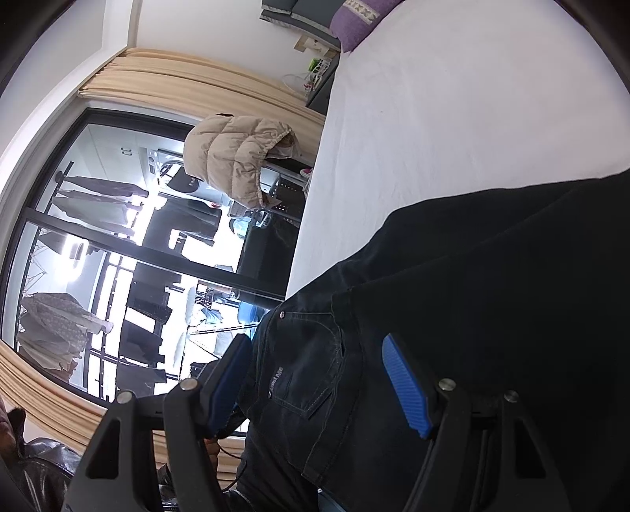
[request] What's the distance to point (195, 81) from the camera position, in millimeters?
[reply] Around 1264 mm
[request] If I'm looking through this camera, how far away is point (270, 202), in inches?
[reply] Around 59.2 in
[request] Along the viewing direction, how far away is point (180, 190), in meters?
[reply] Around 2.374 m
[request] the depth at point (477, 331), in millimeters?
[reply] Around 109 mm
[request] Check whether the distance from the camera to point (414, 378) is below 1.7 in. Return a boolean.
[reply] False
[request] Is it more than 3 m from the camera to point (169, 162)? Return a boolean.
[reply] False
